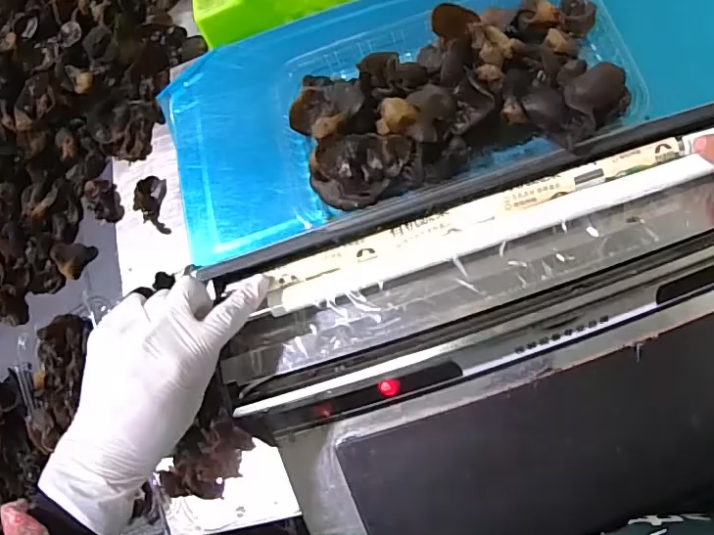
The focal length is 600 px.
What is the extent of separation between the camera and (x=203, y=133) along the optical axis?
0.441 metres

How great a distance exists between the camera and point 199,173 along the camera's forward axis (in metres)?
0.434

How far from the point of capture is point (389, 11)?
0.422 metres

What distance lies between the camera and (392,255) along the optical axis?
385mm

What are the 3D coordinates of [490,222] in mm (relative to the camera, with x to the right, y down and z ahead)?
(84, -29, 375)

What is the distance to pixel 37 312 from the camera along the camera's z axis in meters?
0.639

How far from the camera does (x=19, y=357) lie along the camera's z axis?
61.6cm

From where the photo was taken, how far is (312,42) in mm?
430

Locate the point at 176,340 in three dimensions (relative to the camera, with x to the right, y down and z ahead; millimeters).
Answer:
(-106, 43, 337)

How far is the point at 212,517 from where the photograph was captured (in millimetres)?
536

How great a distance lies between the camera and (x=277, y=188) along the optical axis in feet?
1.340

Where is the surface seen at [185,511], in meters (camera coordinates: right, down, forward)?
(-0.180, 0.234, 0.541)
